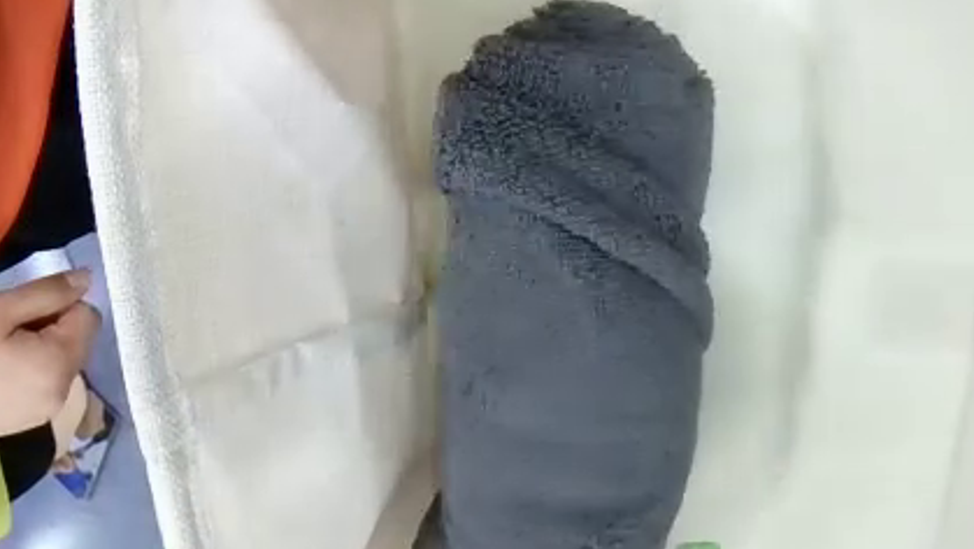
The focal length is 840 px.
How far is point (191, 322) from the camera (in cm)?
20.6
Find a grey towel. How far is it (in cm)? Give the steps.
Position in the image: (575, 350)
Edges: (440, 336), (705, 350)
Apparent size = sqrt((705 - 440)^2 + (350 - 336)^2) = 265 px
Real size ≈ 7.0 cm
Distance = focal length * real size / apparent size = 840 * 7.0 / 265 = 22.2 cm
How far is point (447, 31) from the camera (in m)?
0.267
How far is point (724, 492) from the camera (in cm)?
28.0
